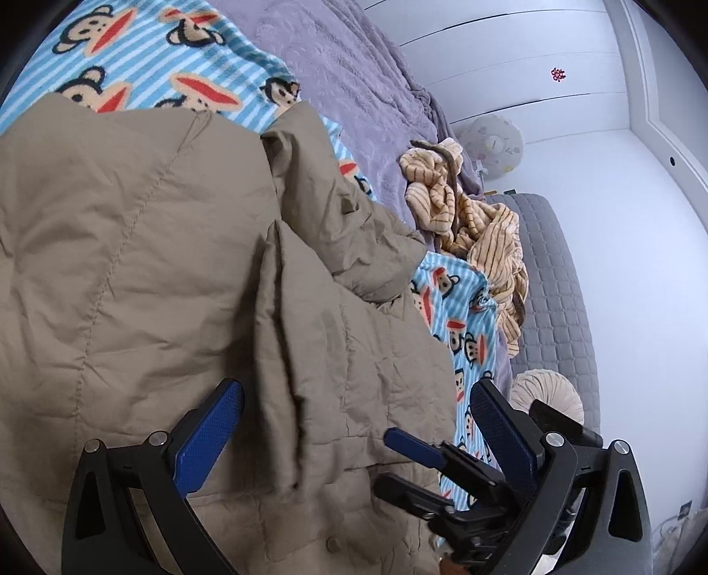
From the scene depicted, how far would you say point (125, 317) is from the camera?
7.7 centimetres

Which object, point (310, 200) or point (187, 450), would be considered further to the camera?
point (310, 200)

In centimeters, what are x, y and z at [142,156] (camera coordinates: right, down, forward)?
(-9.4, -6.4, 7.9)

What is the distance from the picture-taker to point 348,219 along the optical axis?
224 millimetres

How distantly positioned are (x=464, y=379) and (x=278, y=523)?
52.1 centimetres

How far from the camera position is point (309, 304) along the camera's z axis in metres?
0.142

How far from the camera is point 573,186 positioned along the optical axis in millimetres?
1419

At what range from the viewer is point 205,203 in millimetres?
112

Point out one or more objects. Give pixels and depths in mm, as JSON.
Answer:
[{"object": "khaki puffer jacket", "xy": [155, 266], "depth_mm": 89}]

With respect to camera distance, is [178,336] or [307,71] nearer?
[178,336]

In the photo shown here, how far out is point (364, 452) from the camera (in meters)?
0.205

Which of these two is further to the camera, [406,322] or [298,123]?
[406,322]

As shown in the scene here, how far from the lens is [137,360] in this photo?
8.0 cm

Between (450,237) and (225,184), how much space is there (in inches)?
21.45

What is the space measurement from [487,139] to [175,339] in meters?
2.048

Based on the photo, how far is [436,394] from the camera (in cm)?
36.4

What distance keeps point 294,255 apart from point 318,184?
0.254 ft

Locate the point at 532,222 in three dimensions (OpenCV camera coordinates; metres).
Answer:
(0.893, -0.406, 1.137)
